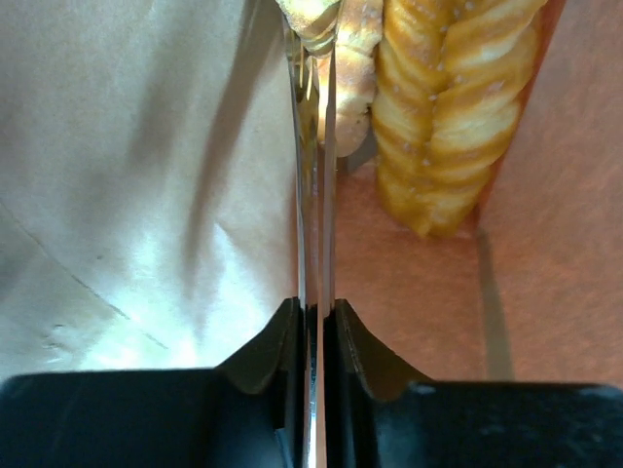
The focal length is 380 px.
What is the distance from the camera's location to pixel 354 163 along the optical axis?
12.64 inches

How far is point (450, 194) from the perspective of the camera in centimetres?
25.6

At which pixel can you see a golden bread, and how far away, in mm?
(356, 77), 232 mm

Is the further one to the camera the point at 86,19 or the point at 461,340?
the point at 461,340

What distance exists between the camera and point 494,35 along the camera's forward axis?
0.196m

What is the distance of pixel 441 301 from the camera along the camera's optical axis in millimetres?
248

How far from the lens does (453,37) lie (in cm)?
20.9

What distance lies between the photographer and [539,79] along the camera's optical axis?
200 mm

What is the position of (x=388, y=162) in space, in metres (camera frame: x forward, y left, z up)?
(0.268, -0.049, 0.054)

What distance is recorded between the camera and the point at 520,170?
224mm

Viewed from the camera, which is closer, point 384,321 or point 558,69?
point 558,69

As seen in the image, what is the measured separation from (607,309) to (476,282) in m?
0.083

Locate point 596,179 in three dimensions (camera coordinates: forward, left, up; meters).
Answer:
(0.177, -0.130, 0.028)

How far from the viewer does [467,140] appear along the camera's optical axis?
0.227 m

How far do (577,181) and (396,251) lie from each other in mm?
124

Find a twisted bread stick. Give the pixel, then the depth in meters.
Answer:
(458, 106), 0.220 meters

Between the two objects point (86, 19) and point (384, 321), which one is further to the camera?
point (384, 321)

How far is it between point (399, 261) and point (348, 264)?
1.46 inches

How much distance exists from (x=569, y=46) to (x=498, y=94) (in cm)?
3.7
